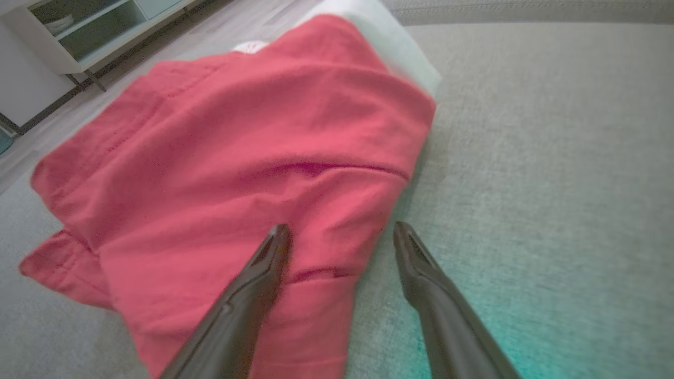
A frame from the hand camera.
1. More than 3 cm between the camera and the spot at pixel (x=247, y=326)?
yes
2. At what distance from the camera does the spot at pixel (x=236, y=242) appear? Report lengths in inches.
Close to 4.0 in.
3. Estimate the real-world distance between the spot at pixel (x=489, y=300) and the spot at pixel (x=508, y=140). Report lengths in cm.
They're about 8.4 cm apart.
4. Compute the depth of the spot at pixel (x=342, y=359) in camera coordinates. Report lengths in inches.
That's 3.6 in.
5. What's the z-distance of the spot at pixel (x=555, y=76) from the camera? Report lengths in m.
The depth is 0.152 m.
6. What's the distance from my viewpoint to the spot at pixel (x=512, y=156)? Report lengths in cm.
Around 12.3 cm.
